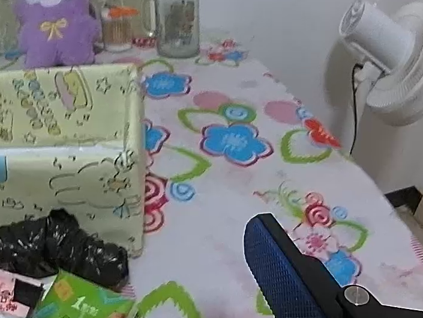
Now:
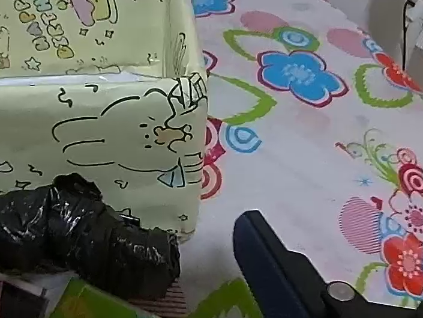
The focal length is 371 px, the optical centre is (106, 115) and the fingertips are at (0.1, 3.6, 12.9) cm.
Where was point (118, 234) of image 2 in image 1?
[88, 243]
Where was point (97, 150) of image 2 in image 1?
[75, 194]
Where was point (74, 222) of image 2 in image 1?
[61, 238]
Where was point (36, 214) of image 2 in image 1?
[38, 233]
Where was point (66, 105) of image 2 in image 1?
[57, 168]
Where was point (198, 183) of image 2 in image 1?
[138, 215]
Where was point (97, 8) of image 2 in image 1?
[77, 98]
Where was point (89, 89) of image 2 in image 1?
[70, 158]
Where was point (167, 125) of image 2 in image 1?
[115, 178]
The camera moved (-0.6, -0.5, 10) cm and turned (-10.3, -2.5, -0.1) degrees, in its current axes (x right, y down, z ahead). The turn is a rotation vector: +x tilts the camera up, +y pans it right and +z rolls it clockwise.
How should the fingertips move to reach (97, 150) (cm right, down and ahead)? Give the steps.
Match in image 1: (75, 194)
Lens distortion: too large to triangulate
Depth ~ 14.3 cm
Right of the camera = (x - centre x) * depth / focal length = (97 - 106) * 14.3 / 371 = -0.3 cm
Down from the camera = (y - centre y) * depth / focal length = (150 - 115) * 14.3 / 371 = 1.3 cm
From the fingertips = (right, down, depth) - fingertips = (-0.3, 1.3, 14.3) - (0.1, 3.6, 12.9) = (-0.4, -2.3, 1.4) cm
If I closed now, would that point be between the fingertips? no
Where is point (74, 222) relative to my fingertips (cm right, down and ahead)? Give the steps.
Match in image 1: (61, 238)
Lens distortion: too large to triangulate
Depth ~ 14.2 cm
Right of the camera = (x - centre x) * depth / focal length = (74 - 106) * 14.2 / 371 = -1.2 cm
Down from the camera = (y - centre y) * depth / focal length = (222 - 115) * 14.2 / 371 = 4.1 cm
From the fingertips = (right, down, depth) - fingertips = (-1.2, 4.1, 14.2) - (0.1, 3.6, 12.9) = (-1.3, 0.5, 1.3) cm
If I closed now, would that point be between the fingertips? maybe
